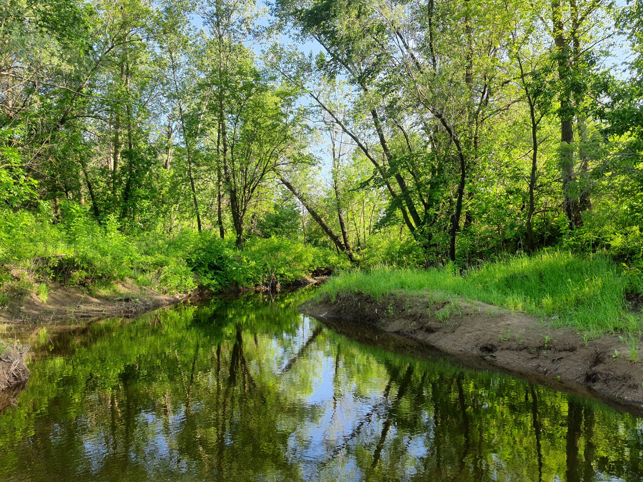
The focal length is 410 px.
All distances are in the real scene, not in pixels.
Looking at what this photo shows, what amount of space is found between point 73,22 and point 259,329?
13.5 m

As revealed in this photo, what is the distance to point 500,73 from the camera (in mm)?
11679

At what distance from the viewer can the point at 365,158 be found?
92.6ft

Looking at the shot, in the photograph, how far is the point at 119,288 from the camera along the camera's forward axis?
48.8ft

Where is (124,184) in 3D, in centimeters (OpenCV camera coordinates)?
(-1082, -312, 2236)

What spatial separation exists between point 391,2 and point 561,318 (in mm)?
14522

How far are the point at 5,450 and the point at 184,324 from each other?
308 inches

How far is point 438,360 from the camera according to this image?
772 centimetres

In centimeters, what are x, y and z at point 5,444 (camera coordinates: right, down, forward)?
(-330, 212, 426)

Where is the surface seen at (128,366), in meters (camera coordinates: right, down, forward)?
(-3.50, 2.26, 7.39)

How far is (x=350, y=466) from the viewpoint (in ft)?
12.8

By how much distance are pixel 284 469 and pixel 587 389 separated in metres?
4.48

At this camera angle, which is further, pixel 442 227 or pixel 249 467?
pixel 442 227

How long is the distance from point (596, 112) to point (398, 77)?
7.28m

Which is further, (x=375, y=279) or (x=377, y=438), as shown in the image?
(x=375, y=279)

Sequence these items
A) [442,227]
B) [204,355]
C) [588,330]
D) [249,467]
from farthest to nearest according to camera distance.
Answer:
[442,227], [204,355], [588,330], [249,467]

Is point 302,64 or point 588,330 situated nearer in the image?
point 588,330

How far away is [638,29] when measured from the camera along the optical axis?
328 inches

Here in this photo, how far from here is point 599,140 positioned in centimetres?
810

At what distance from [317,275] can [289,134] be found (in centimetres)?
1199

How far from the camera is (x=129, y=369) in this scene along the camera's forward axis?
282 inches

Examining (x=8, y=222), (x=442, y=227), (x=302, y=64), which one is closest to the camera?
(x=8, y=222)

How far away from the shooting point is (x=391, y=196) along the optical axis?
73.0ft
